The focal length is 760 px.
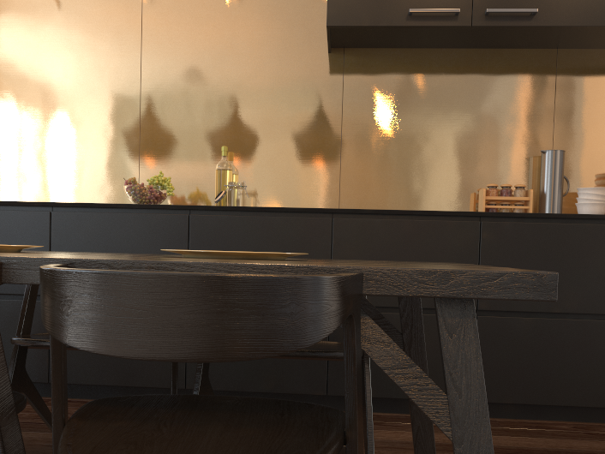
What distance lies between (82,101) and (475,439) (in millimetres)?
3355

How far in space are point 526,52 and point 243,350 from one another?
11.2 feet

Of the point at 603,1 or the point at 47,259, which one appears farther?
the point at 603,1

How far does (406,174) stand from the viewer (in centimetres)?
399

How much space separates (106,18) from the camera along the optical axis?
161 inches

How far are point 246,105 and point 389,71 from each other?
2.50 ft

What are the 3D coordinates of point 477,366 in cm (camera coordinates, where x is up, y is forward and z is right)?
(-23, 127, 29)

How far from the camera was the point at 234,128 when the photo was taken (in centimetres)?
404

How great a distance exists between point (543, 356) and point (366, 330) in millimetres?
2172

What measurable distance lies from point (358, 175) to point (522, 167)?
0.83 m

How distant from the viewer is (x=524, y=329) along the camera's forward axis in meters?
3.24

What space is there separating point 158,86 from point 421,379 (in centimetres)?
312

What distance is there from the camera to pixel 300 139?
4.03 metres

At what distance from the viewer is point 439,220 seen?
10.7 ft

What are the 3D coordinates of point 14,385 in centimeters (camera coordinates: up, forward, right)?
(-51, 236, -92)

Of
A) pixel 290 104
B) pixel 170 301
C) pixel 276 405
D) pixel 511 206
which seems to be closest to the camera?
pixel 170 301

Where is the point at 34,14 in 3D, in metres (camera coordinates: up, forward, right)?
(1.14, 4.12, -1.44)

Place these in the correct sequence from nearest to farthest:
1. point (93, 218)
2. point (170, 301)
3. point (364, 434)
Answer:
point (170, 301), point (364, 434), point (93, 218)

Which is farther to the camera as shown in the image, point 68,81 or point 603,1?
point 68,81

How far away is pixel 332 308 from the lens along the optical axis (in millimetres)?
1042

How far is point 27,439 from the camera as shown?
2615 mm

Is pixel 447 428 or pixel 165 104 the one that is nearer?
pixel 447 428

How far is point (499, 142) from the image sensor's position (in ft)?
13.0
